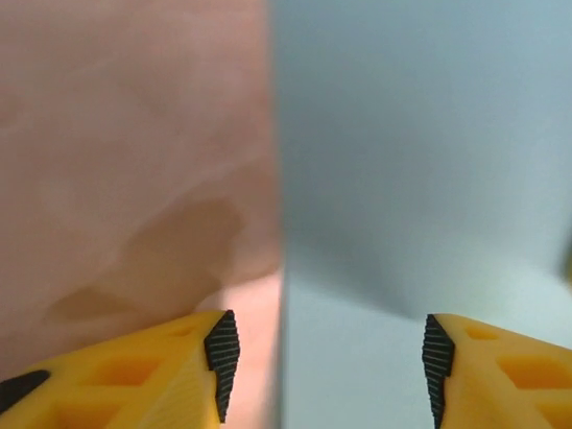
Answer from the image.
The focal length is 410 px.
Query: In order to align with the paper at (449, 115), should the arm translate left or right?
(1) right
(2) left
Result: (1) right
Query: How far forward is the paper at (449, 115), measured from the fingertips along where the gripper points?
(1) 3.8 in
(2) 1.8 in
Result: (2) 1.8 in
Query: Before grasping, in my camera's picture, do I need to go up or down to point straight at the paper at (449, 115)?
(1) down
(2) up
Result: (2) up
